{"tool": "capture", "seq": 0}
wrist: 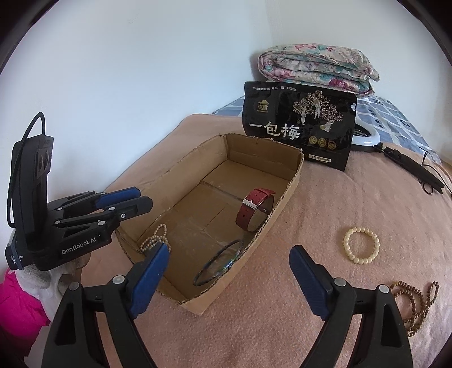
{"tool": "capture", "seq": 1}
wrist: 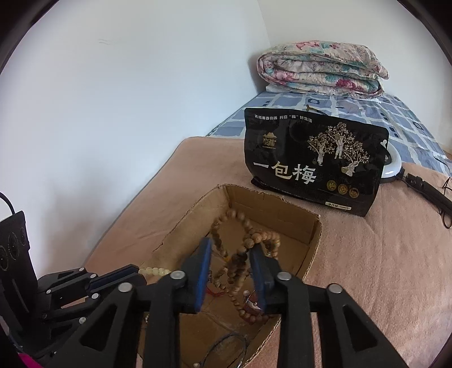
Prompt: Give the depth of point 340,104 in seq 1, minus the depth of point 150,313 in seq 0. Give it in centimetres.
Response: 42.3 cm

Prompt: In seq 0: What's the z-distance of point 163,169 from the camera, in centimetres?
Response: 38.7 cm

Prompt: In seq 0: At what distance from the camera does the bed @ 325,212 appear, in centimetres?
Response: 22.9 cm

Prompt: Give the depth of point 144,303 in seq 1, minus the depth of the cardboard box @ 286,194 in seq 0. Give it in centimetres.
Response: -13.3 cm

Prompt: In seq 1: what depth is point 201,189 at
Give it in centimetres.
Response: 37.5 cm

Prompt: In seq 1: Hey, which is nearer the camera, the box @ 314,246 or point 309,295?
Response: point 309,295

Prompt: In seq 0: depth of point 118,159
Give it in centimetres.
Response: 41.1 cm

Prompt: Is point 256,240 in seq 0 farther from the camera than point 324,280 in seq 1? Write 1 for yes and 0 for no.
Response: 0

